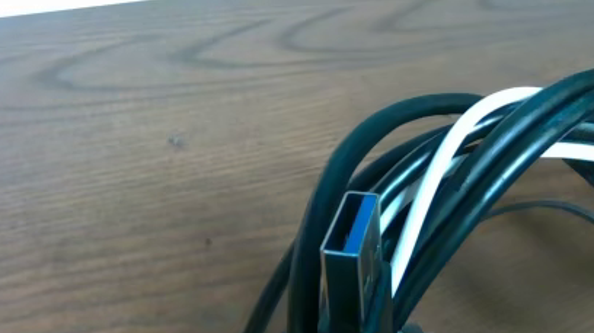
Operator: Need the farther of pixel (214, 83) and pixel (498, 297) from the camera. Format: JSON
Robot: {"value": "pixel (214, 83)"}
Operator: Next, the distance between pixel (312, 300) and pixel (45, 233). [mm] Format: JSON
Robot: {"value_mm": 294}
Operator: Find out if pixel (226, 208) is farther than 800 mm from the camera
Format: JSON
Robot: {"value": false}
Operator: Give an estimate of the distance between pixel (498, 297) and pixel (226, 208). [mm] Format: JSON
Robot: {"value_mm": 191}
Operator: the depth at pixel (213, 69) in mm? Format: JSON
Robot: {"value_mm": 427}
